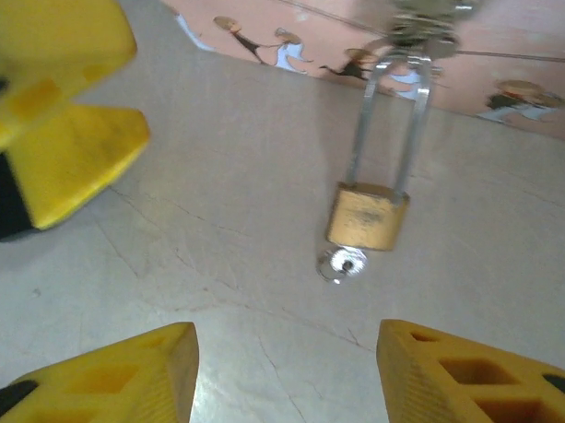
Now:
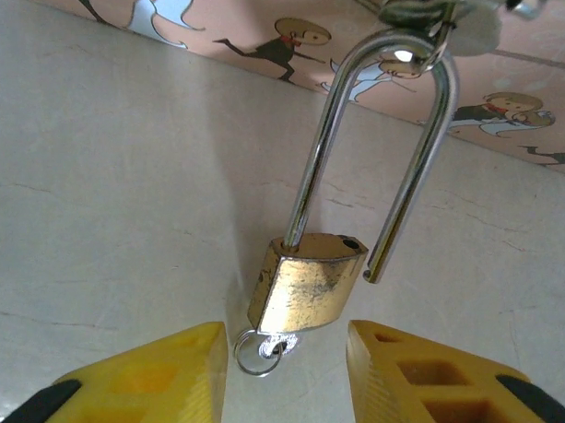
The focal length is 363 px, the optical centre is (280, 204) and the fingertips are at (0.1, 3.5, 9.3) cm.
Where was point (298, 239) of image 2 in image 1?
[354, 181]
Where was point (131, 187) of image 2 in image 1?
[268, 156]
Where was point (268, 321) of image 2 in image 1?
[333, 234]
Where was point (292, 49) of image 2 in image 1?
[359, 67]
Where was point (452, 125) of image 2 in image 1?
[498, 115]
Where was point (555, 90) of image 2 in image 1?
[544, 75]
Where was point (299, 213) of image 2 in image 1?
[354, 162]
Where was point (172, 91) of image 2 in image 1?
[297, 100]
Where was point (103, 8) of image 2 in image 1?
[263, 56]
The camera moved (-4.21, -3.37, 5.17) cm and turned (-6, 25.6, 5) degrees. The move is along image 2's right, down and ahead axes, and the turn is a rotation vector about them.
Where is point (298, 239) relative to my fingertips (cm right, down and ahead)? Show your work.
Same point in image 1: (354, 181)
Lens distortion: small
Corrected for the turn = (354, 181) rotated by (6, -25.6, -5) degrees = (185, 142)
Shift in x = 185 - 298 = -113 px
Pixels from centre = 185 - 280 = -95 px
Depth = (focal length * move right - pixels from centre * move ahead) / shift = (363 * (-4.21) - (-95) * 5.17) / (-113) = (-1528.23 - (-491.15)) / (-113) = -1037.08 / (-113) = 9.2 cm
Right of the camera = (x - centre x) * depth / focal length = (298 - 280) * 9.2 / 363 = 0.5 cm
Down from the camera = (y - centre y) * depth / focal length = (239 - 204) * 9.2 / 363 = 0.9 cm
From the fingertips = (right, down, depth) - fingertips = (0.5, 0.9, 9.2) - (0.1, 3.5, 9.3) = (0.4, -2.6, -0.1) cm
Between the fingers? no
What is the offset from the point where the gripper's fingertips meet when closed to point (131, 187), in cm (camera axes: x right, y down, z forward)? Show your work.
Same point in image 1: (268, 156)
Lens distortion: small
Corrected for the turn = (268, 156) rotated by (6, -25.6, -5) degrees = (82, 116)
Shift in y = 116 - 187 = -71 px
Pixels from centre = 116 - 204 = -88 px
Depth = (focal length * move down - pixels from centre * move ahead) / shift = (363 * (-3.37) - (-88) * 5.17) / (-71) = (-1223.31 - (-454.96)) / (-71) = -768.35 / (-71) = 10.8 cm
Right of the camera = (x - centre x) * depth / focal length = (131 - 280) * 10.8 / 363 = -4.4 cm
Down from the camera = (y - centre y) * depth / focal length = (187 - 204) * 10.8 / 363 = -0.5 cm
From the fingertips = (right, down, depth) - fingertips = (-4.4, -0.5, 10.8) - (0.1, 3.5, 9.3) = (-4.5, -4.0, 1.5) cm
Between the fingers? no
